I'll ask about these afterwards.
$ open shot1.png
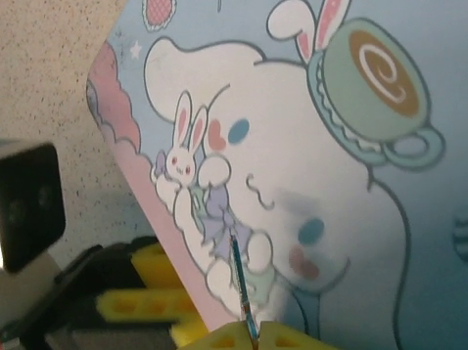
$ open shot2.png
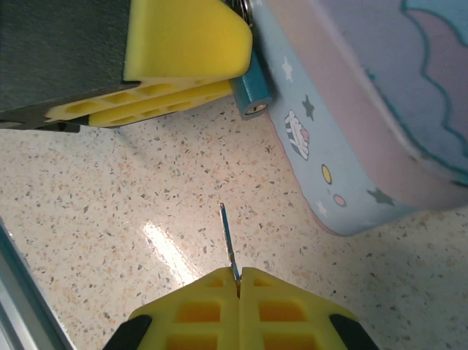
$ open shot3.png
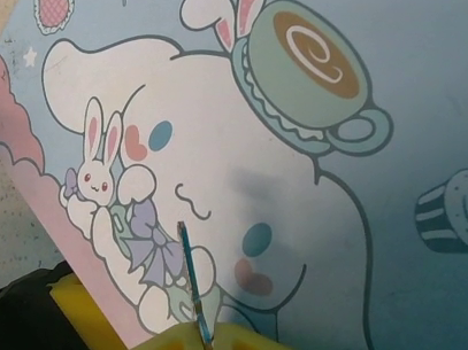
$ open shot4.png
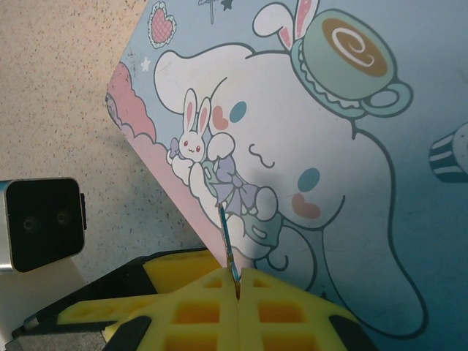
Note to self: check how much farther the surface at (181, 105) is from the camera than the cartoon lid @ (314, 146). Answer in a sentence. In this image, the surface at (181, 105) is behind the cartoon lid @ (314, 146) by roughly 3.0 cm.
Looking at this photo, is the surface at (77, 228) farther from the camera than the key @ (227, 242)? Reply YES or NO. YES
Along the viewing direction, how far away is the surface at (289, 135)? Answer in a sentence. The scene depth at the surface at (289, 135) is 8.9 cm.
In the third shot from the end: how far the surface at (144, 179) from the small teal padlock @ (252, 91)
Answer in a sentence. In the real scene, the surface at (144, 179) and the small teal padlock @ (252, 91) are separated by 12.3 cm, point to point.
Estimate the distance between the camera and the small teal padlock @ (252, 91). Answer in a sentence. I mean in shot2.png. The camera is separated from the small teal padlock @ (252, 91) by 9.0 cm.
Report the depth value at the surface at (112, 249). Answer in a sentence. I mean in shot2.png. Along the camera's viewing axis, the surface at (112, 249) is 18.7 cm out.
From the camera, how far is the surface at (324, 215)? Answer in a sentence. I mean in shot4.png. From the lens, the surface at (324, 215) is about 8.3 cm away.
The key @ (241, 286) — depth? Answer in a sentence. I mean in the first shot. The key @ (241, 286) is at a depth of 9.6 cm.
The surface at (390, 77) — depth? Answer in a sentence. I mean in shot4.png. Looking through the camera, the surface at (390, 77) is about 7.4 cm away.
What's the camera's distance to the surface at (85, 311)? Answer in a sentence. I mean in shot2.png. From where the picture was taken, the surface at (85, 311) is about 18.4 cm away.
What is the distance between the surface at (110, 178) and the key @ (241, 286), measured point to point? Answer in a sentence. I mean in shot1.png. Measured in 3D, the distance from the surface at (110, 178) to the key @ (241, 286) is 19.6 cm.
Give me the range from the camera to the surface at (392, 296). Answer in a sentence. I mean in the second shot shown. The surface at (392, 296) sits 13.1 cm from the camera.
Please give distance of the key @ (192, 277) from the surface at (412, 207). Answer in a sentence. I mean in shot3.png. The Euclidean distance from the key @ (192, 277) to the surface at (412, 207) measures 4.8 cm.
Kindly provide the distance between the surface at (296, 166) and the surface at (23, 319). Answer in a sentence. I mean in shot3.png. A straight line from the surface at (296, 166) to the surface at (23, 319) would be 13.5 cm long.
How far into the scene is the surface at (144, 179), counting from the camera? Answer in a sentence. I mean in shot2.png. The surface at (144, 179) is at a depth of 19.0 cm.
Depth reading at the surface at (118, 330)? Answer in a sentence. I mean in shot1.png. The surface at (118, 330) appears at a camera distance of 12.1 cm.
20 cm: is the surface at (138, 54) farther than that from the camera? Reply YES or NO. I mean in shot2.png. NO
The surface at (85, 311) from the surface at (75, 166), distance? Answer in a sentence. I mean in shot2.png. The distance from the surface at (85, 311) to the surface at (75, 166) is 10.2 cm.
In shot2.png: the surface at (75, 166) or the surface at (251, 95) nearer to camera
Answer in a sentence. The nearer to the camera, of the surface at (75, 166) and the surface at (251, 95), is the surface at (251, 95).
